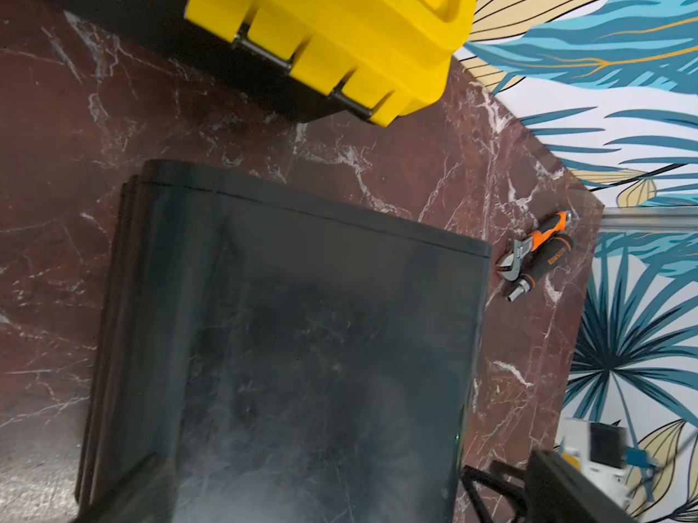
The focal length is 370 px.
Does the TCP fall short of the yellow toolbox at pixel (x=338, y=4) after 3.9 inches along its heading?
Yep
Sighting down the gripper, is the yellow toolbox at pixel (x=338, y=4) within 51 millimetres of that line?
Nope
